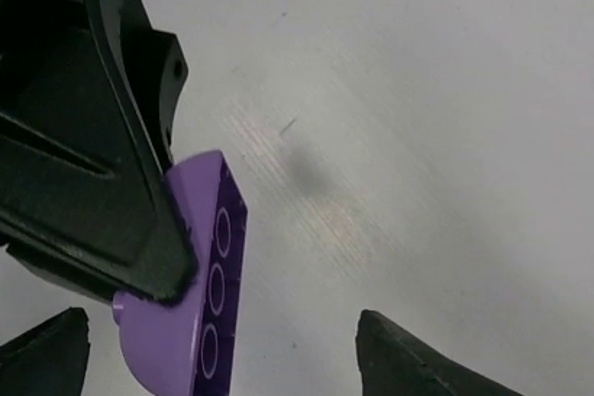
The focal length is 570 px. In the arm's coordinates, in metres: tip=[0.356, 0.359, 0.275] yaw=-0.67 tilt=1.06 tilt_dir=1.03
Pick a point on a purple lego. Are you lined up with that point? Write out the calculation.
Purple lego: pixel (178, 348)
Going straight down, the gripper lands at: (220, 323)
Error right in the picture ≈ -0.003 m
Error up in the picture ≈ -0.007 m
Picture right, in the arm's axes = (cos(yaw), sin(yaw)) = (cos(-0.67), sin(-0.67)) = (0.784, -0.621)
Picture up, in the arm's axes = (-sin(yaw), cos(yaw)) = (0.621, 0.784)
Move = error right × picture right + error up × picture up = -0.003 × (0.784, -0.621) + (-0.007) × (0.621, 0.784) = (-0.007, -0.004) m
Goal = tip + move = (0.356, 0.359) + (-0.007, -0.004) = (0.349, 0.355) m
Distance to move = √((-0.007)² + (-0.004)²) = 0.008 m
Lined up (within 0.02 m)? 0.008 < 0.02, so yes
